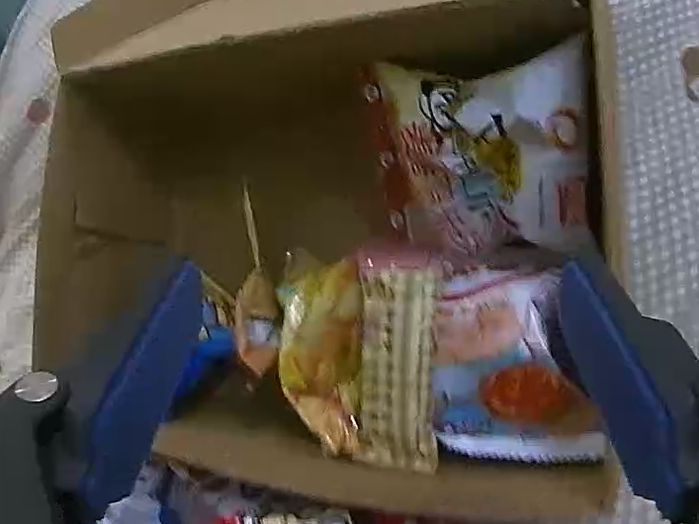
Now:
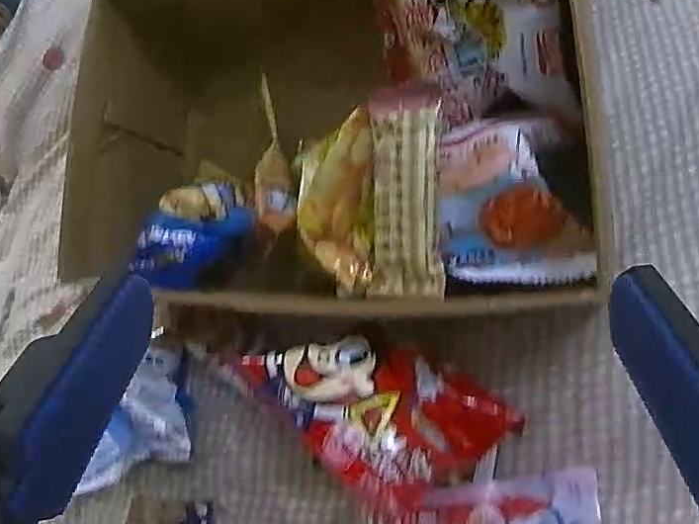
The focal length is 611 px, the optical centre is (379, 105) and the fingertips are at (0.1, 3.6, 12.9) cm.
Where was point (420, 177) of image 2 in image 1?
[414, 349]
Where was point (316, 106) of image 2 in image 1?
[307, 212]
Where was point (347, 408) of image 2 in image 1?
out of view
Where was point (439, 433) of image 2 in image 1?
out of view
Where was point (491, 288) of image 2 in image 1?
[488, 464]
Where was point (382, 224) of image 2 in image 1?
[370, 392]
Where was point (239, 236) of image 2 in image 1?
[222, 358]
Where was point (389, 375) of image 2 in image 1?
out of view
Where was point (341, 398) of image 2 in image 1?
out of view
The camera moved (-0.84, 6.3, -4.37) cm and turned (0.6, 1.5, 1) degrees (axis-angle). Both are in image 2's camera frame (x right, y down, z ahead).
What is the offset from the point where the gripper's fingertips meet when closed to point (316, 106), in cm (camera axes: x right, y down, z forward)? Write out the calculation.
Same point in image 1: (307, 212)
Lens distortion: small
Corrected for the turn = (307, 212) rotated by (-0.6, -1.5, -1) degrees = (293, 220)
Disparity in y = 220 − 106 = 114 px
Pixels from centre = 220 − 105 = 115 px
Depth = (focal length × move down − pixels from centre × move ahead) ÷ disparity = (611 × 6.3 − 115 × (-4.37)) ÷ 114 = (3849.3 − (-502.55)) ÷ 114 = 4351.85 ÷ 114 = 38.2 cm
Right of the camera = (x − centre x) × depth ÷ focal length = (316 − 379) × 38.2 ÷ 611 = -3.9 cm
Down from the camera = (y − centre y) × depth ÷ focal length = (106 − 105) × 38.2 ÷ 611 = 0.1 cm
From the fingertips = (right, down, depth) − fingertips = (-3.9, 0.1, 38.2) − (0.1, 3.6, 12.9) = (-4.0, -3.5, 25.3) cm
Is that point where the fingertips would close? no
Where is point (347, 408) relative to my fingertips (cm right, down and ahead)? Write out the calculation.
Same point in image 1: out of view, so can't triangulate
Estimated depth ≈ 21.0 cm
Right of the camera ≈ -1.2 cm
Down from the camera ≈ 11.4 cm
From the fingertips = (right, down, depth) − fingertips = (-1.2, 11.4, 21.0) − (0.1, 3.6, 12.9) = (-1.3, 7.8, 8.1) cm
Is that point where the fingertips would close? no
